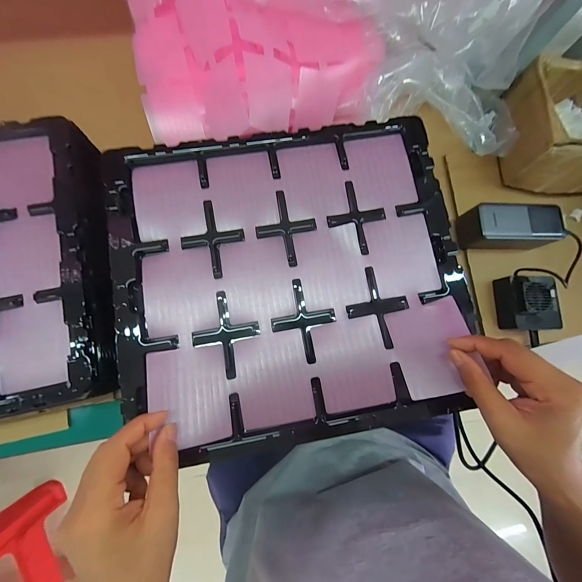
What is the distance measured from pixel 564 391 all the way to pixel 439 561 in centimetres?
16.1

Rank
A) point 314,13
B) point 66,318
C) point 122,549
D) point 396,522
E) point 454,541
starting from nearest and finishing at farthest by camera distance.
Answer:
point 122,549, point 454,541, point 396,522, point 66,318, point 314,13

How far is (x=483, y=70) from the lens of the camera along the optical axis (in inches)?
16.88

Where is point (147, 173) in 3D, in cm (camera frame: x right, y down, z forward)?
(-16.0, -13.1, 31.1)

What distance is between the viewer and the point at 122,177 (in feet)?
1.00

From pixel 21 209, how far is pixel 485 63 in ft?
2.19

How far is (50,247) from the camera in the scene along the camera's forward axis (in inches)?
12.38

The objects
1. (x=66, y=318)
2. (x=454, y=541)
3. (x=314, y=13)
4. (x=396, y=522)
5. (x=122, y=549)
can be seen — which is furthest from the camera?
(x=314, y=13)

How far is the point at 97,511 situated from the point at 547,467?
1.084ft

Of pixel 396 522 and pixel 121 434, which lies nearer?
pixel 121 434

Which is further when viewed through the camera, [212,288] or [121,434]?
[212,288]

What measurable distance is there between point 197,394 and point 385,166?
0.33 meters

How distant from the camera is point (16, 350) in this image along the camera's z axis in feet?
0.97

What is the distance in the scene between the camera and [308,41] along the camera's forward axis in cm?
40.3

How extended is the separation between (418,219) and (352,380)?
0.20 meters

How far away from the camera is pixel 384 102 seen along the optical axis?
43.2 centimetres

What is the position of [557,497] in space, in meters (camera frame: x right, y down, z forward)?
(0.216, 0.168, 0.227)

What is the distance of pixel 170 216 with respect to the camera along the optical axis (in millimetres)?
306

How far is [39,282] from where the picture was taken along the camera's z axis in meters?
0.31

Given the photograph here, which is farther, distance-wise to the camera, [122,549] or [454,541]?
[454,541]

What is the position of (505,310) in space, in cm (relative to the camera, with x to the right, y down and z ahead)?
(32.1, 2.9, 41.8)

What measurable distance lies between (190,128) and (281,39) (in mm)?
179

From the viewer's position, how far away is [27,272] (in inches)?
12.22
